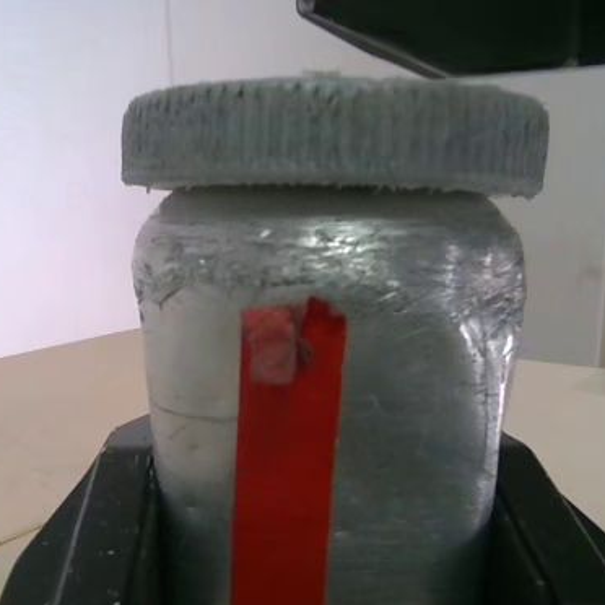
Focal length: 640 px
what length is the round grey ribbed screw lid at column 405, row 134 4.2 cm
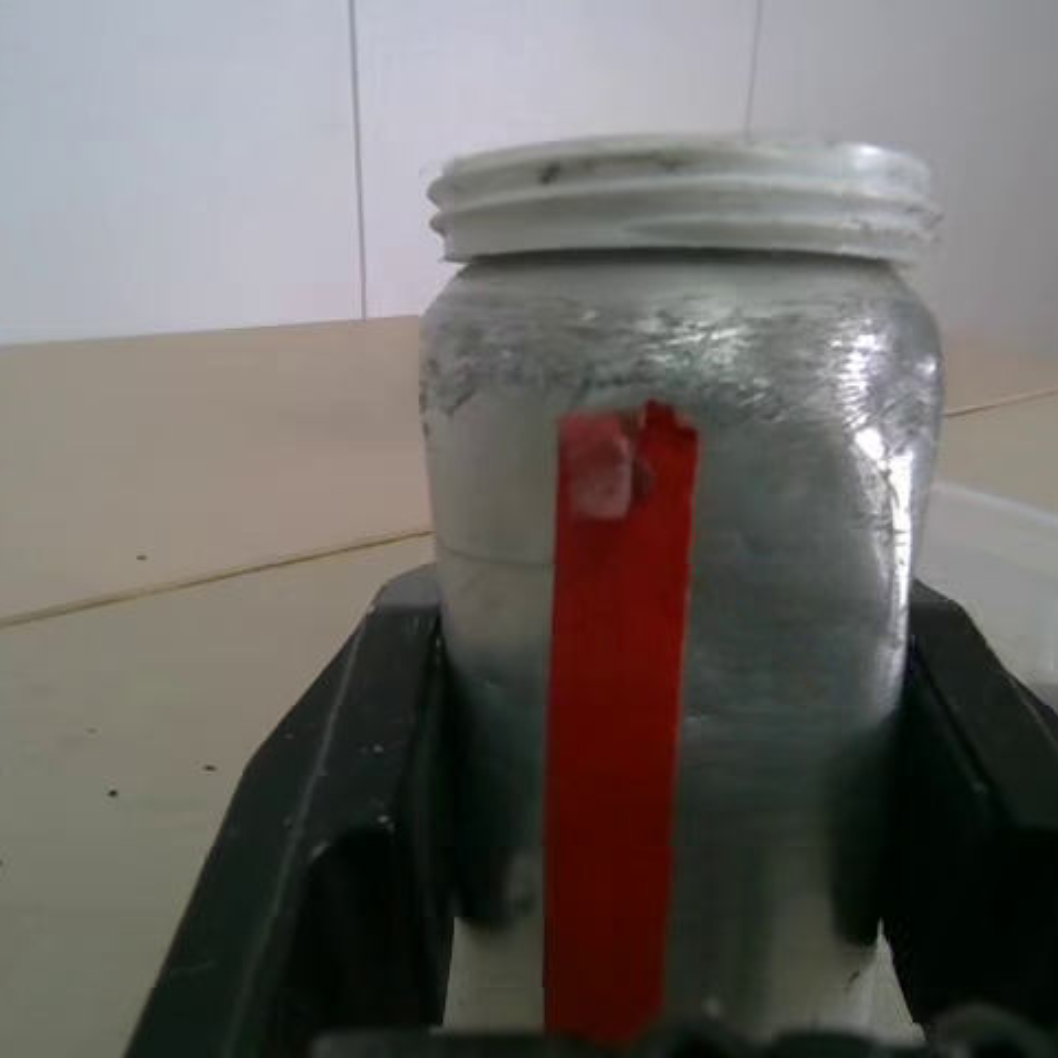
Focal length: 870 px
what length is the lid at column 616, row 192 3.8 cm
